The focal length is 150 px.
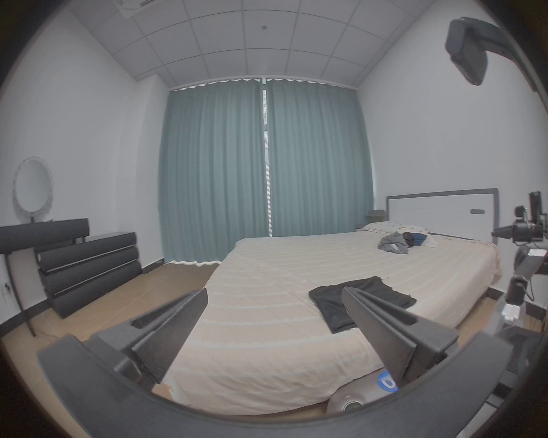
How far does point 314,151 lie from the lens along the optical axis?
1.962m

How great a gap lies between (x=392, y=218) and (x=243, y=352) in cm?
221.2

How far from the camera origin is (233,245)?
6.479 feet

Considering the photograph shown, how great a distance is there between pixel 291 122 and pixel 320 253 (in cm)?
189.6

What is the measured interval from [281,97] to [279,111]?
11.21 inches

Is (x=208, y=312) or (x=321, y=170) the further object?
(x=321, y=170)

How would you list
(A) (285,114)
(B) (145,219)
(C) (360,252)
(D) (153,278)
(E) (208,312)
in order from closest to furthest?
1. (E) (208,312)
2. (C) (360,252)
3. (D) (153,278)
4. (B) (145,219)
5. (A) (285,114)

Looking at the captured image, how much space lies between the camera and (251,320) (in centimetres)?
36.9

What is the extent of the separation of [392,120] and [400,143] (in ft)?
1.212

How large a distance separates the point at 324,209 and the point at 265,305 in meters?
1.814

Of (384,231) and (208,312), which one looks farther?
(384,231)

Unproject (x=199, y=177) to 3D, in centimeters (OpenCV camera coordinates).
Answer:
(-100.2, -57.4, 187.3)

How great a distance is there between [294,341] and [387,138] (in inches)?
98.37

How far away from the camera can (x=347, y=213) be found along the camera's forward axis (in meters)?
2.069

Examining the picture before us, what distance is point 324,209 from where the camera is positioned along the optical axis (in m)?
2.031

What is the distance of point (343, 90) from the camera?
192.2 cm

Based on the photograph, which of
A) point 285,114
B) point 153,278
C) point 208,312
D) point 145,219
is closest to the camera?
point 208,312

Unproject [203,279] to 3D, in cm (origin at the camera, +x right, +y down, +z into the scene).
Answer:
(-77.7, 67.3, 149.8)

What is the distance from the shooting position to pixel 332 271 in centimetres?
67.1

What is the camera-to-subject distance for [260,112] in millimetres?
1868

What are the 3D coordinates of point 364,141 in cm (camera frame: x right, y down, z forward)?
(148.7, -126.0, 200.6)

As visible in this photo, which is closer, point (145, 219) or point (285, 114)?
point (145, 219)

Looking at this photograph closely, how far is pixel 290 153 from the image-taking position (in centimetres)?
193.9
